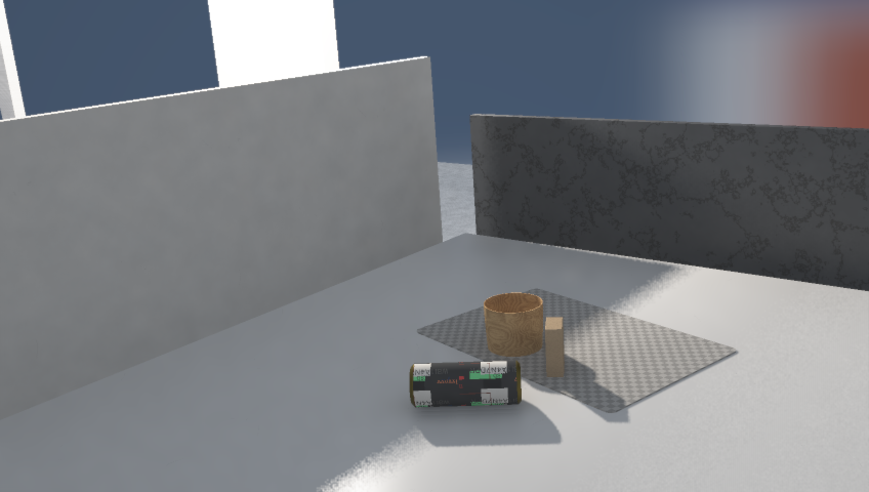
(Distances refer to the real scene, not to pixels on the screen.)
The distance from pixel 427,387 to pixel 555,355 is 18 cm.
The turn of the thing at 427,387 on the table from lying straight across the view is 4°.
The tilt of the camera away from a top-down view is 74°.
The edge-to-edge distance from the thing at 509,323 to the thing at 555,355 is 4 cm.
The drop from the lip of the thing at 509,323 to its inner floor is 6 cm.
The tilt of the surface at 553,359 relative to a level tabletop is 90°.
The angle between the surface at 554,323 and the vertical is 90°.
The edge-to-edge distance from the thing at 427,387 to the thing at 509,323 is 10 cm.
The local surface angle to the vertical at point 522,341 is 3°.
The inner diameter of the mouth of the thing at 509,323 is 8 cm.
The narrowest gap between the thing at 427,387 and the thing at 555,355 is 5 cm.
